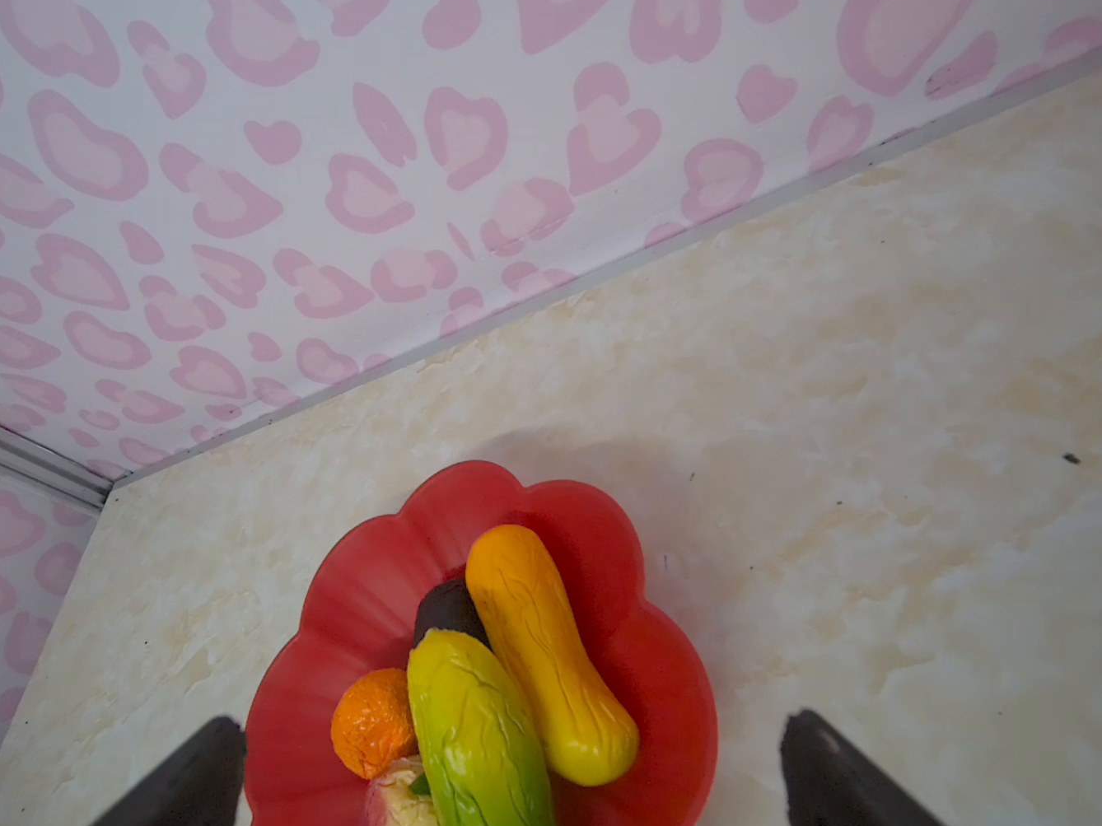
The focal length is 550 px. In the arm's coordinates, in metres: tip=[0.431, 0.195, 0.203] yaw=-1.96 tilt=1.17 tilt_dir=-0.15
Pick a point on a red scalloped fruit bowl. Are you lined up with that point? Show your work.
Red scalloped fruit bowl: pixel (624, 821)
Spot straight below the gripper: (706, 808)
Error right in the picture ≈ -0.039 m
Error up in the picture ≈ -0.002 m
Picture right, in the arm's axes = (cos(yaw), sin(yaw)) = (cos(-1.96), sin(-1.96)) = (-0.379, -0.925)
Picture up, in the arm's axes = (-sin(yaw), cos(yaw)) = (0.925, -0.379)
Move = error right * picture right + error up * picture up = -0.039 * (-0.379, -0.925) + (-0.002) * (0.925, -0.379) = (0.013, 0.037) m
Goal = tip + move = (0.431, 0.195) + (0.013, 0.037) = (0.444, 0.232) m
Length of the move = sqrt(0.013^2 + 0.037^2) = 0.039 m
Lined up (within 0.02 m)? 0.039 >= 0.02, so no
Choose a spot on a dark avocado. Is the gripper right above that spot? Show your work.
Dark avocado: pixel (449, 611)
Spot straight below the gripper: (706, 808)
Error right in the picture ≈ -0.116 m
Error up in the picture ≈ 0.088 m
Picture right, in the arm's axes = (cos(yaw), sin(yaw)) = (cos(-1.96), sin(-1.96)) = (-0.379, -0.925)
Picture up, in the arm's axes = (-sin(yaw), cos(yaw)) = (0.925, -0.379)
Move = error right * picture right + error up * picture up = -0.116 * (-0.379, -0.925) + 0.088 * (0.925, -0.379) = (0.125, 0.074) m
Goal = tip + move = (0.431, 0.195) + (0.125, 0.074) = (0.556, 0.269) m
Length of the move = sqrt(0.125^2 + 0.074^2) = 0.145 m
Lined up (within 0.02 m)? 0.145 >= 0.02, so no
